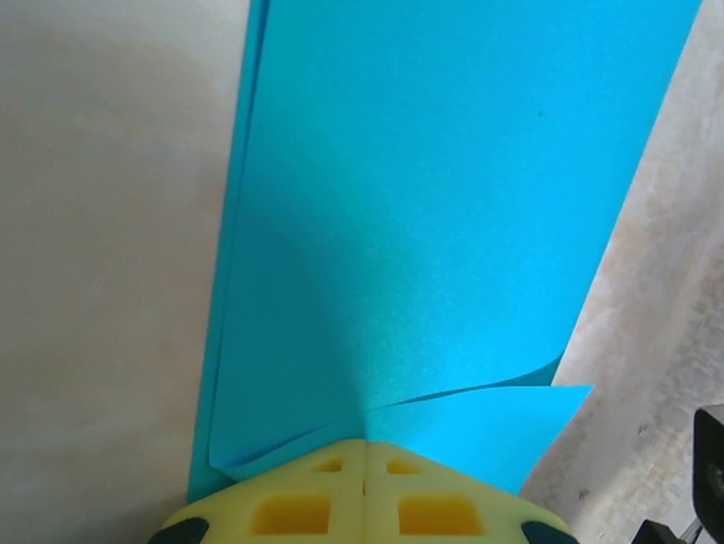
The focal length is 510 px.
the surface at <449, 352> z-depth:
10 centimeters
Euclidean the surface at <524, 102>–the surface at <449, 352>:
5 centimeters
the surface at <292, 207>/the surface at <524, 102> farther from lens:
the surface at <524, 102>
the surface at <678, 309> distance from viewpoint:
20 centimeters
